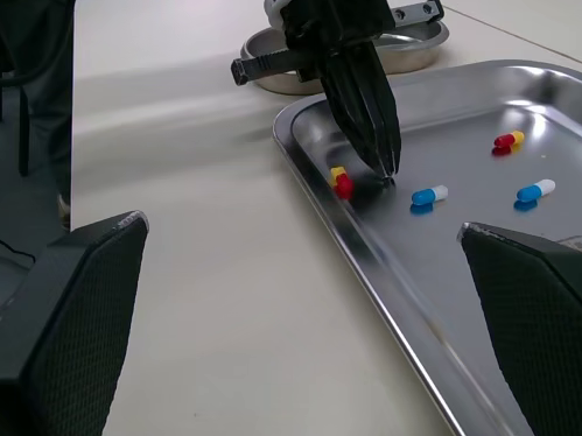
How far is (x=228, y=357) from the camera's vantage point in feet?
0.584

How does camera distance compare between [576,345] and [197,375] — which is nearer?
[576,345]

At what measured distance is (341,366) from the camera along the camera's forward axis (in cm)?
17.3

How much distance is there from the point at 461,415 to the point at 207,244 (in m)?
0.137

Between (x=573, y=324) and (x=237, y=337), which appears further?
(x=237, y=337)

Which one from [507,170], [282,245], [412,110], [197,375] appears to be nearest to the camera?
[197,375]

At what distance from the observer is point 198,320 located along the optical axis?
192 millimetres

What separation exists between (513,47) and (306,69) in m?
0.240

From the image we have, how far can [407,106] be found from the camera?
0.985ft

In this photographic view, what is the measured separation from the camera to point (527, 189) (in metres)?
0.237

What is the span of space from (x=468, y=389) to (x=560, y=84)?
246 millimetres

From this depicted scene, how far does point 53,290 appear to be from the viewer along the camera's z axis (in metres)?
0.064

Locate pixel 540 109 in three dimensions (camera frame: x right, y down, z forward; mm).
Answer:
(167, -73, 308)

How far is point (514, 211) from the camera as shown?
0.767 ft

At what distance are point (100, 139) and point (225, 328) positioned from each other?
0.197m

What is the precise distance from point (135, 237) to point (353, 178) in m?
0.180

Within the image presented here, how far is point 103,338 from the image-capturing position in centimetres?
7.5

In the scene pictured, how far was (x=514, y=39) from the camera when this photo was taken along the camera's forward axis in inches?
16.38

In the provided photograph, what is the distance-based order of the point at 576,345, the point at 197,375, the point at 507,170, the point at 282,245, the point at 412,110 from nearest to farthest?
the point at 576,345 < the point at 197,375 < the point at 282,245 < the point at 507,170 < the point at 412,110

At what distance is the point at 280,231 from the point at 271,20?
0.122m

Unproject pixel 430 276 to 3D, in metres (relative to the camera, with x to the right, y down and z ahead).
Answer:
(0.061, 0.026, 0.203)

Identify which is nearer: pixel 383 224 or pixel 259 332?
pixel 259 332

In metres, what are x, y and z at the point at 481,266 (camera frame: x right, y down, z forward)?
(0.040, 0.010, 0.099)
